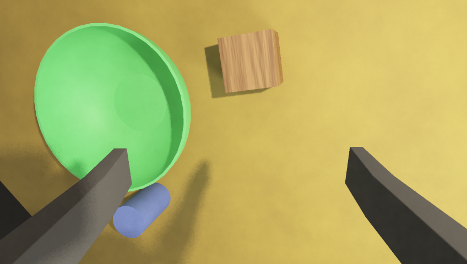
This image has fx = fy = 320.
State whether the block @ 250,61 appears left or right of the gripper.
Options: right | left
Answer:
right
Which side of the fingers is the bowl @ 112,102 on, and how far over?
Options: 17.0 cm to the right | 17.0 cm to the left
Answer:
17.0 cm to the left
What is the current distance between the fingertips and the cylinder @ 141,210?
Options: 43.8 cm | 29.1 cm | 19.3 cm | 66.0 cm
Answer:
29.1 cm
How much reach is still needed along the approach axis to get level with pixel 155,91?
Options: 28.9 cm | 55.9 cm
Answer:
28.9 cm
